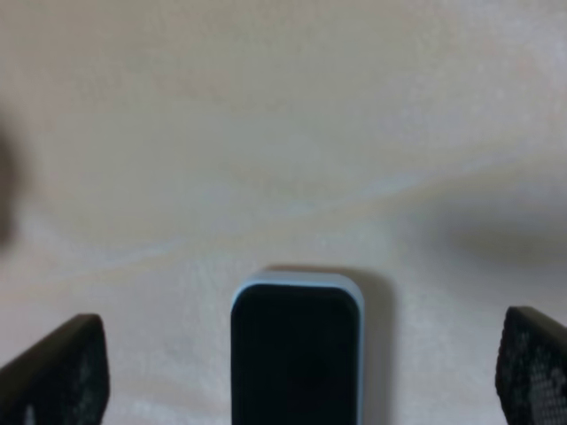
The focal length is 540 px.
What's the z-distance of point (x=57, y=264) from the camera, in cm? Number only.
27.5
